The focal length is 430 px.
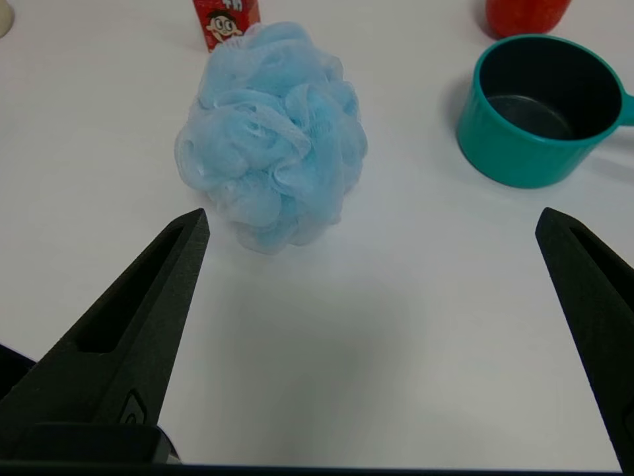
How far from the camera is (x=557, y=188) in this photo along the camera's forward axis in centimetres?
34.3

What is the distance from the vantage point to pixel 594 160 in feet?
1.162

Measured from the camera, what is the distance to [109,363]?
0.071 m

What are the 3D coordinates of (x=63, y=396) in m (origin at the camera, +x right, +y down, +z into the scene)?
(-0.038, 0.024, 0.066)

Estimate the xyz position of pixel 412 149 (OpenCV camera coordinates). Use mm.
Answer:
(82, -76, 363)

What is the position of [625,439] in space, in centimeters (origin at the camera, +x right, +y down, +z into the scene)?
(5.7, 3.7, 7.6)

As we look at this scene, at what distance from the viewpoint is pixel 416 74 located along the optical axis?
0.402 m

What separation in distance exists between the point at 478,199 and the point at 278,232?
0.164 m

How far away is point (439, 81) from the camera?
398 millimetres

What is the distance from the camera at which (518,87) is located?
0.373m

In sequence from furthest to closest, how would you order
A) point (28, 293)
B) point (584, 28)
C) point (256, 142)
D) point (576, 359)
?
point (584, 28) > point (28, 293) > point (576, 359) > point (256, 142)

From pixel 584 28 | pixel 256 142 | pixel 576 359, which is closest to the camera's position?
pixel 256 142

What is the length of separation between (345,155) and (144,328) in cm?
22.3

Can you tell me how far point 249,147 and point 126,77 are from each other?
0.766 ft

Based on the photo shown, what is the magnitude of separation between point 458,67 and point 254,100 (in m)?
0.245

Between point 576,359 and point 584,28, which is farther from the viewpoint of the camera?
point 584,28

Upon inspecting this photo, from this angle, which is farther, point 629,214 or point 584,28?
point 584,28

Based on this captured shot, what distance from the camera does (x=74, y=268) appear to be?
322 millimetres

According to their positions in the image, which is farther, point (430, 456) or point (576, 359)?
point (576, 359)

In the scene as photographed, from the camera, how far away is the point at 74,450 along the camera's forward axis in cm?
5.5

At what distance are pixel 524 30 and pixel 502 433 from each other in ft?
1.178

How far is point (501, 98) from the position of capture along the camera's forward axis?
0.378 m

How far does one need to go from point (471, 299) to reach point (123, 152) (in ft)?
1.000
